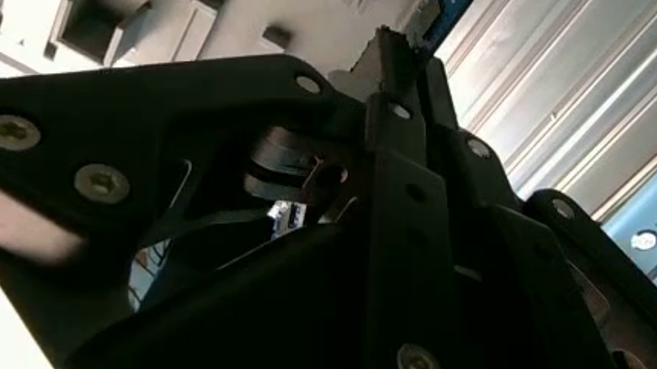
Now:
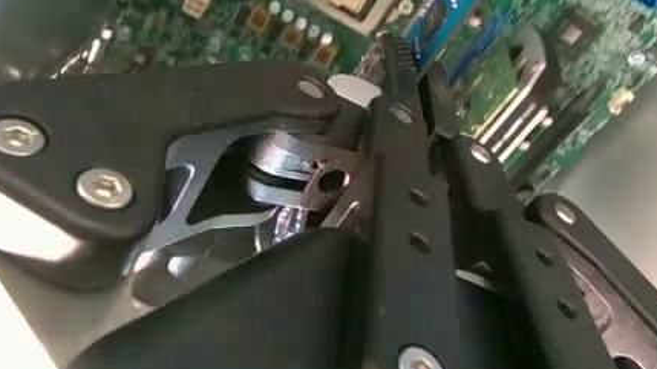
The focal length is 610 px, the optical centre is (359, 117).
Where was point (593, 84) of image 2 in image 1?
out of view
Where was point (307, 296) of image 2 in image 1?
on the gripper
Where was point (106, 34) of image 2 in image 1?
out of view
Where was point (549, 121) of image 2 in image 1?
out of view
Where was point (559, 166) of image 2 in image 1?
out of view
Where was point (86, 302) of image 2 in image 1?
on the gripper
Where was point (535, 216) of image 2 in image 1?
on the gripper
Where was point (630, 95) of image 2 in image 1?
out of view
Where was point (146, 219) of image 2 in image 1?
on the gripper
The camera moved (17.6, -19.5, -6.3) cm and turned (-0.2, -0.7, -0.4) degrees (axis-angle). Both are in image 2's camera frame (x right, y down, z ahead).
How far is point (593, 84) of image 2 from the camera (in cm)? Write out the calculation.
Match in image 1: out of view, so can't triangulate
Estimated depth ~ 29.8 cm
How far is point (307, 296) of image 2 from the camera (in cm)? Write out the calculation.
Match in image 1: it moves with the camera, so can't triangulate
Estimated depth ~ 7.8 cm
